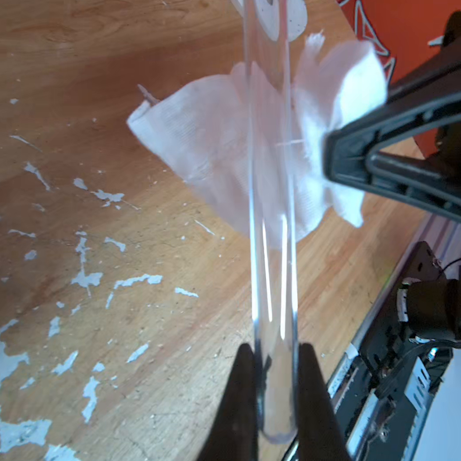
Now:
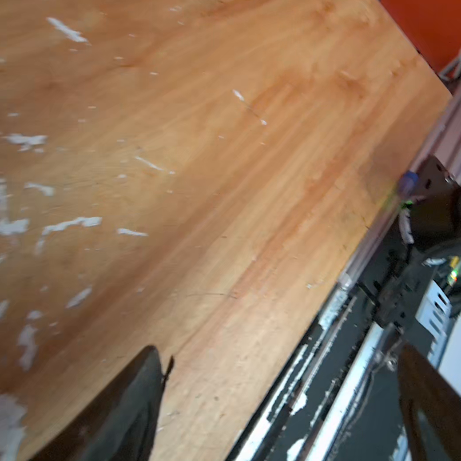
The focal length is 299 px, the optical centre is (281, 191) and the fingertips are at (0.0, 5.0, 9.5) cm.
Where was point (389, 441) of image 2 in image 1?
out of view
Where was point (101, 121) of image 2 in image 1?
[169, 184]
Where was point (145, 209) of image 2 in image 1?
[199, 271]
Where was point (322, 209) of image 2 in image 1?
[337, 283]
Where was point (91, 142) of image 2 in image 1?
[160, 203]
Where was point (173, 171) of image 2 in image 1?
[223, 236]
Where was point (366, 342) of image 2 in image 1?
[363, 411]
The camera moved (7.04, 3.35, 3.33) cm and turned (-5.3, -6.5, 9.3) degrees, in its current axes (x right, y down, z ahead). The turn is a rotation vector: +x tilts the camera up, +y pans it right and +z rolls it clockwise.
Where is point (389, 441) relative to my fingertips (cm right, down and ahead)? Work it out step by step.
In image 1: out of view, so can't triangulate
Depth by eye ≈ 25.3 cm
Right of the camera ≈ 9.1 cm
Down from the camera ≈ 19.9 cm
From the fingertips = (right, down, depth) − fingertips = (9.1, 19.9, 25.3) − (0.0, 5.0, 9.5) = (9.1, 14.9, 15.8) cm
Would closing now pinch that exact spot? no
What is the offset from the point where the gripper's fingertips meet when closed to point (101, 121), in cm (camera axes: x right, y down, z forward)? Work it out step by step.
In image 1: (169, 184)
Lens distortion: small
Without the rotation = (169, 184) rotated by (5.3, 6.5, -9.3) degrees = (204, 172)
Parallax in x = 204 − 101 = 103 px
Pixels from centre = 204 − 281 = -77 px
Depth = (focal length × move right − pixels from centre × move ahead) / parallax = (299 × 7.04 − (-77) × 3.33) / 103 = (2104.96 − (-256.41)) / 103 = 2361.37 / 103 = 22.9 cm
Right of the camera ≈ -13.9 cm
Down from the camera ≈ -5.0 cm
From the fingertips = (right, down, depth) − fingertips = (-13.9, -5.0, 22.9) − (0.0, 5.0, 9.5) = (-13.9, -10.0, 13.4) cm
Would closing now pinch that exact spot? no
